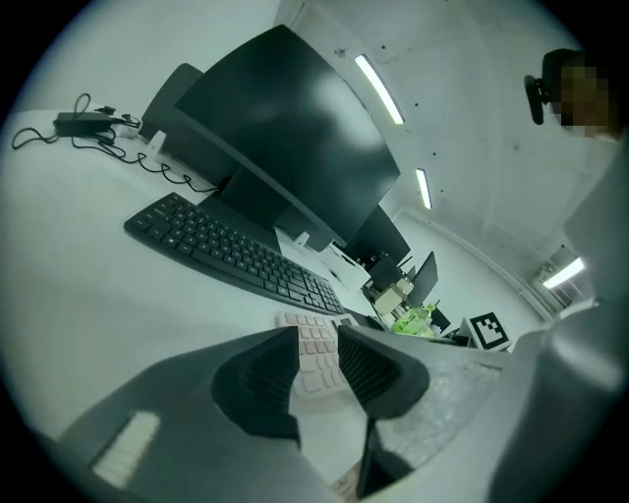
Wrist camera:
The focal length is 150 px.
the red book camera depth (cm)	not visible
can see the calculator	true
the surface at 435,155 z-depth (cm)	190.0
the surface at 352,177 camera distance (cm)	35.4
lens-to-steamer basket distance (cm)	no steamer basket in view
